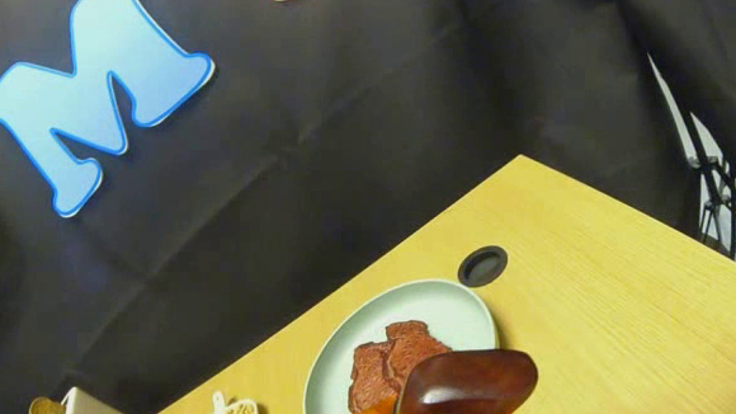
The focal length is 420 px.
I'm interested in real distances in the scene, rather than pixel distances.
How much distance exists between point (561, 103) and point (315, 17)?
41.0 cm

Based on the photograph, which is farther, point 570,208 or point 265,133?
point 265,133

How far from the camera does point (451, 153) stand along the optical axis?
63.0 centimetres

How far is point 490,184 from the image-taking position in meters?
0.515

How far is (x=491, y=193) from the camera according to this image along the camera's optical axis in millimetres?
497

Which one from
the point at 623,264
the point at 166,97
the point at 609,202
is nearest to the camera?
the point at 623,264

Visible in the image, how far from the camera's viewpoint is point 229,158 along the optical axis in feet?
1.925

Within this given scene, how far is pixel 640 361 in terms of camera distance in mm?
208

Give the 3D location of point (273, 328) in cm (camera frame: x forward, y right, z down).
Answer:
(67.1, -17.0, 23.6)

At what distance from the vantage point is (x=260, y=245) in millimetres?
630

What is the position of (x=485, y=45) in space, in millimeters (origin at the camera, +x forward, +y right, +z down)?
(572, 174, -290)

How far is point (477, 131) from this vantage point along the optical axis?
62.4 cm

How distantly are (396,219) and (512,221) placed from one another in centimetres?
25.2

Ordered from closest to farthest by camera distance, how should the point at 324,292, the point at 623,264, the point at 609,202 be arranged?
1. the point at 623,264
2. the point at 609,202
3. the point at 324,292

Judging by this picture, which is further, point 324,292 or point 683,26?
point 324,292

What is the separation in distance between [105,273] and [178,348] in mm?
201

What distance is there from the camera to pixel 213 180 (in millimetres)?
591

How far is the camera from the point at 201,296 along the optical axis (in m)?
0.632

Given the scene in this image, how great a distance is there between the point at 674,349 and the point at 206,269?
633 mm

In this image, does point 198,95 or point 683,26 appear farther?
point 198,95

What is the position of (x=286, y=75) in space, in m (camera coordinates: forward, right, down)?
(0.565, -0.125, -0.219)

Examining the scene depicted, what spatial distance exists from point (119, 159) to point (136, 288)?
0.244m
